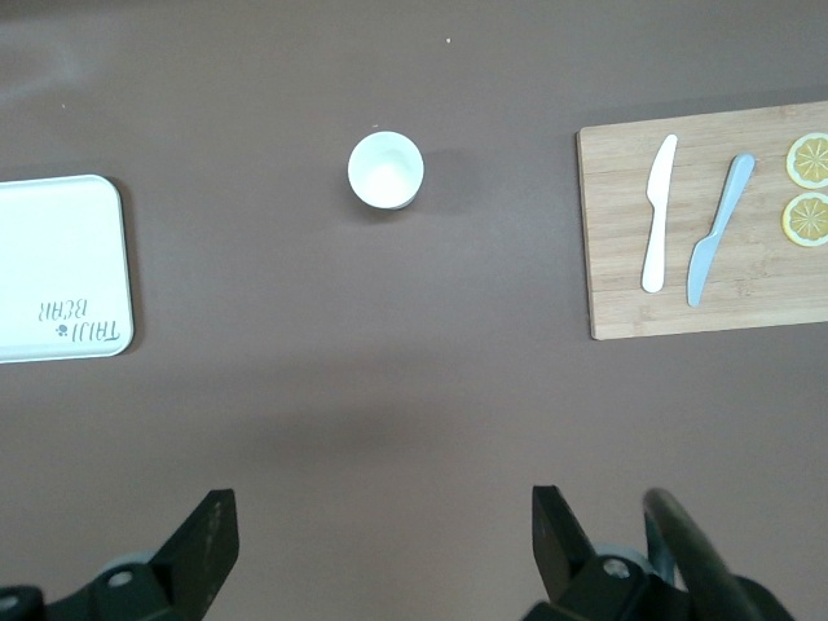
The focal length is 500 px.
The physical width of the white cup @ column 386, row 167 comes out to 0.078 metres.
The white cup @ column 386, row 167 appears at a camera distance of 0.561 metres.
